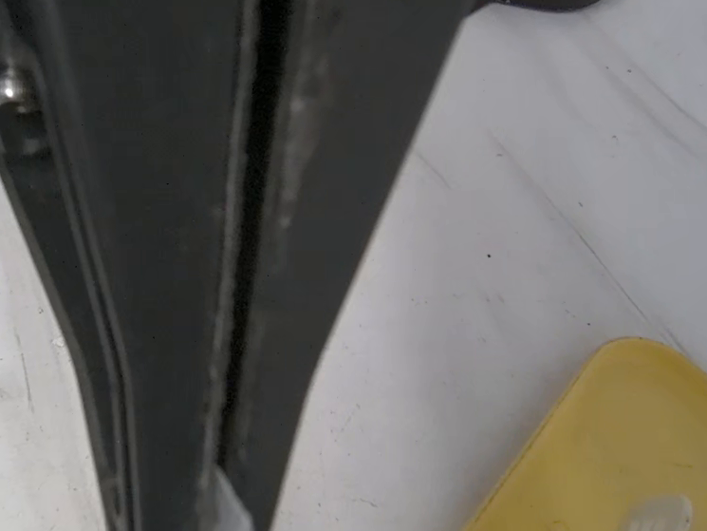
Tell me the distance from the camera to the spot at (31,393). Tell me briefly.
About 28.1 centimetres from the camera.
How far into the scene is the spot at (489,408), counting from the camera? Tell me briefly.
The spot at (489,408) sits about 35.3 centimetres away.
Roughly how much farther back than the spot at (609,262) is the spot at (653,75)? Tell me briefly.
It's 8.8 centimetres farther away.
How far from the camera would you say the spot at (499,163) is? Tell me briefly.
Roughly 43.1 centimetres.
